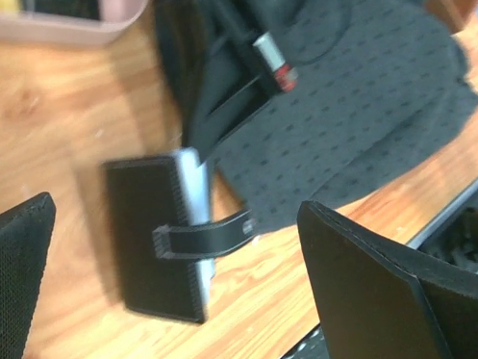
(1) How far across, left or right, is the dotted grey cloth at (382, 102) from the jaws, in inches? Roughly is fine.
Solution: right 8 in
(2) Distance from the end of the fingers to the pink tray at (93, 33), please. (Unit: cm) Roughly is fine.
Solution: about 18 cm
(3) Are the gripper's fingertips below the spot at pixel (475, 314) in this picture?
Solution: no
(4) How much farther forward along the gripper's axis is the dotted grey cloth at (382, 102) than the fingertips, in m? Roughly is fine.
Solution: about 0.23 m
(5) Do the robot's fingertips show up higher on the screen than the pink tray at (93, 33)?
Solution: no
